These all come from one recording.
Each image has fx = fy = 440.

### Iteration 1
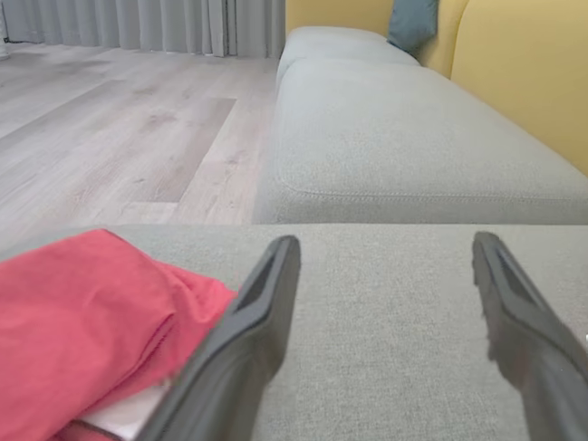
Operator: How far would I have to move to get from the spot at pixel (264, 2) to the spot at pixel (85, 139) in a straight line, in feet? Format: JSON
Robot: {"result_ft": 7.2}
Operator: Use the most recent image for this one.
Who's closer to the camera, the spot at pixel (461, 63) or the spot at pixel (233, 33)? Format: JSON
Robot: {"result": "spot at pixel (461, 63)"}

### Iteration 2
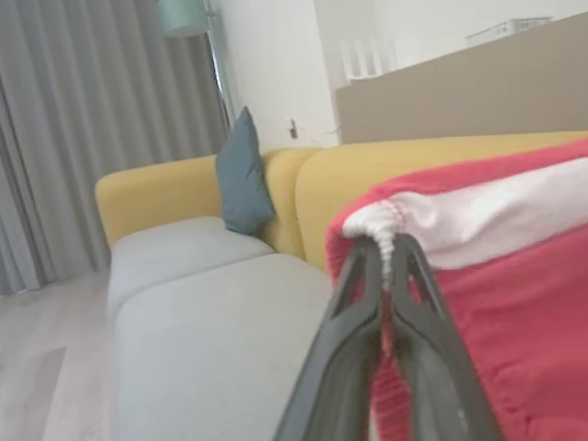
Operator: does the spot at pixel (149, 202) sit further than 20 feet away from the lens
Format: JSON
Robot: {"result": false}
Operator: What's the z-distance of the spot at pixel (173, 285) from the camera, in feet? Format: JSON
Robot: {"result_ft": 4.5}

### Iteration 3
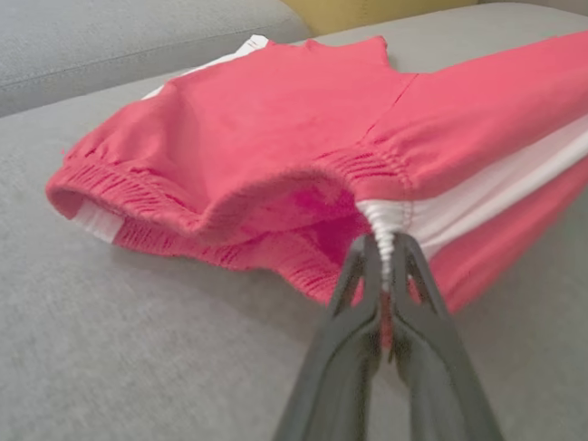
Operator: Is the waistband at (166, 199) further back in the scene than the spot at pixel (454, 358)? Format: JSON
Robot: {"result": true}
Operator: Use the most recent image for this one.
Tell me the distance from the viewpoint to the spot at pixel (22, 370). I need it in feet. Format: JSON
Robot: {"result_ft": 0.6}
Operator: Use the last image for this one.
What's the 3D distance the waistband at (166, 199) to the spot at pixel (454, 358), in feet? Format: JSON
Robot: {"result_ft": 0.5}

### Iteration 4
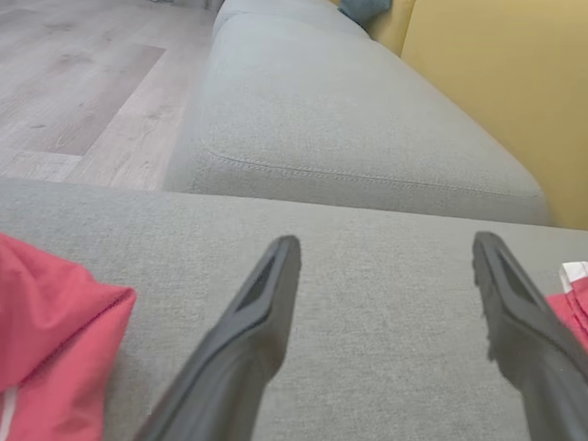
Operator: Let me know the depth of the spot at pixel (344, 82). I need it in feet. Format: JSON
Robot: {"result_ft": 2.6}
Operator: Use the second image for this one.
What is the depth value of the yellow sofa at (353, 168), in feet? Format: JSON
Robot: {"result_ft": 3.7}
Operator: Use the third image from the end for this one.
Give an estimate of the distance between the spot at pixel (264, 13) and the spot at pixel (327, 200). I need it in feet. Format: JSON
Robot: {"result_ft": 4.7}
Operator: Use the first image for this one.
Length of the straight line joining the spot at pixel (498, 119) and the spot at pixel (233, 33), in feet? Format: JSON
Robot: {"result_ft": 9.8}
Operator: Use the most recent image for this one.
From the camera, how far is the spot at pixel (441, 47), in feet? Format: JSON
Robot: {"result_ft": 3.9}
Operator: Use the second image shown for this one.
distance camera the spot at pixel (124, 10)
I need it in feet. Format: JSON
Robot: {"result_ft": 10.8}
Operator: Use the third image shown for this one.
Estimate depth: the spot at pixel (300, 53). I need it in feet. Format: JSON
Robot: {"result_ft": 1.3}
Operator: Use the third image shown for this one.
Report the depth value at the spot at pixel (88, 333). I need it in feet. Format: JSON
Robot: {"result_ft": 0.6}
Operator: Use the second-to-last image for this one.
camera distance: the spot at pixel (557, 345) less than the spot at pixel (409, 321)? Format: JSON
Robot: {"result": false}
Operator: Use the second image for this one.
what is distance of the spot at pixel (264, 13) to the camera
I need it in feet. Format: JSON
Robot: {"result_ft": 7.4}
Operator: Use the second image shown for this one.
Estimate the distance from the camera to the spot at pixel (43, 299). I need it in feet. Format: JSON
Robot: {"result_ft": 9.6}
